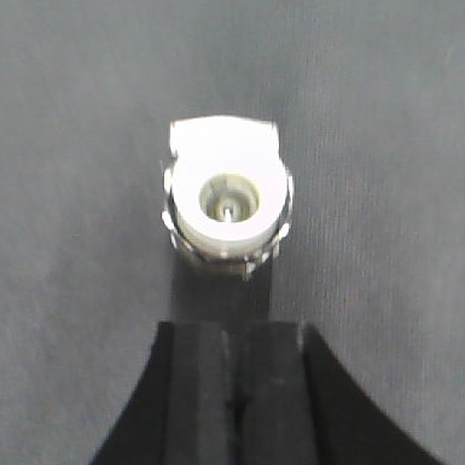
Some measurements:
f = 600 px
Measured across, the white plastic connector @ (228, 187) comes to 5 cm.
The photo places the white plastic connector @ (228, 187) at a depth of 23 cm.
